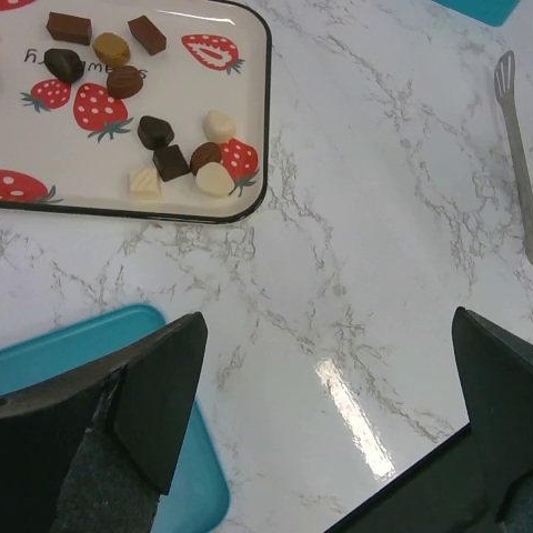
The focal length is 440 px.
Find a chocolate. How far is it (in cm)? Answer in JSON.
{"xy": [170, 163], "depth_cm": 39.4}
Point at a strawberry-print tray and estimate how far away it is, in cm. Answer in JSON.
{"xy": [3, 139], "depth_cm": 37.6}
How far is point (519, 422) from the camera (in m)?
0.095
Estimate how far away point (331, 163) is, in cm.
45.7
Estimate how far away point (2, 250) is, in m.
0.351
